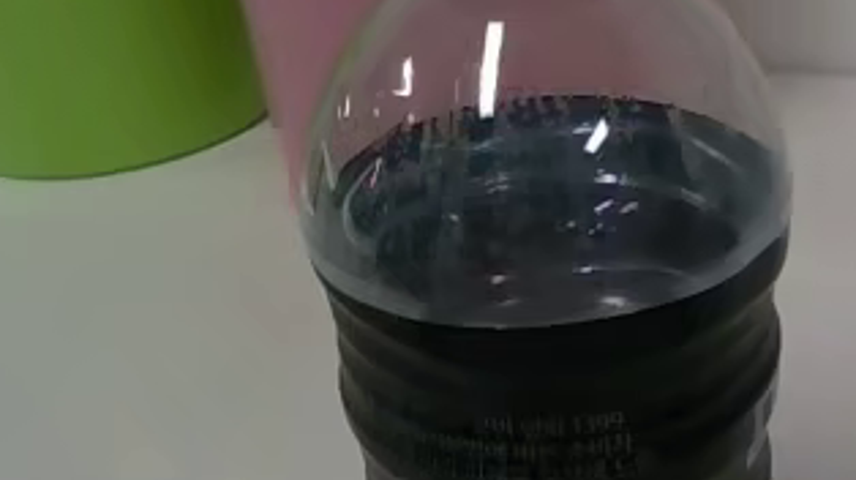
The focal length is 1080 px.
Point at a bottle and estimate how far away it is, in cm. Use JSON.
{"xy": [546, 227], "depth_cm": 12.9}
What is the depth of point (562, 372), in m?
0.13
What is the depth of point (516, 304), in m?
0.13
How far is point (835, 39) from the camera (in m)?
0.47
